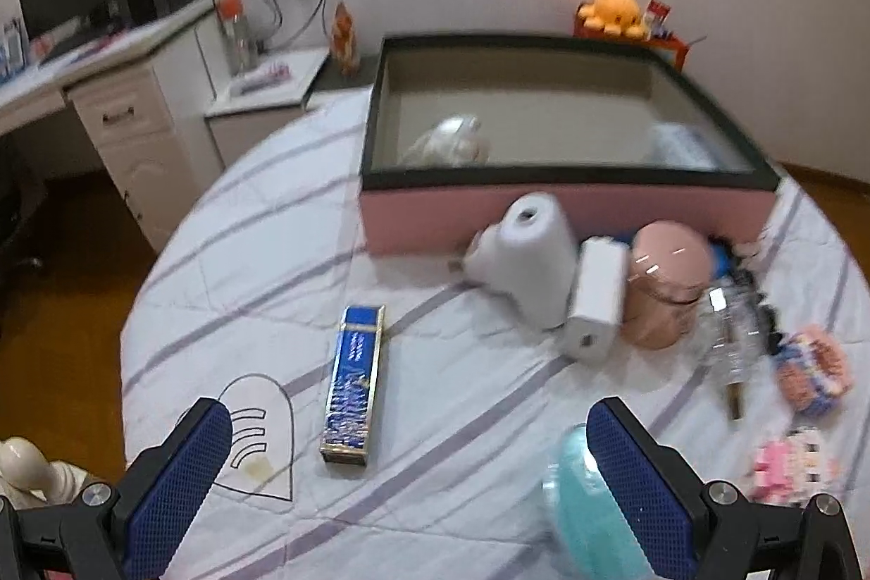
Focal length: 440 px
Input: From the camera, how far is the teal case at (592, 525)?
[a] 5 cm [b] 8 cm [c] 12 cm
Output: [c]
Input: From the camera, how far is the blue carton at (354, 387)?
[a] 41 cm [b] 4 cm [c] 19 cm [d] 9 cm
Output: [c]
Input: From the camera, how far is the pink storage box at (564, 218)?
[a] 11 cm [b] 21 cm
Output: [b]
Input: From the camera, how far is the pink jar at (666, 282)?
[a] 49 cm [b] 29 cm [c] 84 cm [d] 17 cm
Output: [d]
Input: From the camera, how far is the white appliance at (532, 254)?
[a] 32 cm [b] 19 cm
Output: [b]
Input: From the camera, how far is the white box at (592, 303)?
[a] 18 cm [b] 11 cm
Output: [a]
Input: If I drew a straight line from the pink jar at (666, 282) to the blue carton at (354, 387), how long would it be?
[a] 7 cm [b] 15 cm
Output: [b]
Input: Give me the width of the blue carton at (354, 387), please. No need to be exact.
Output: 2 cm.
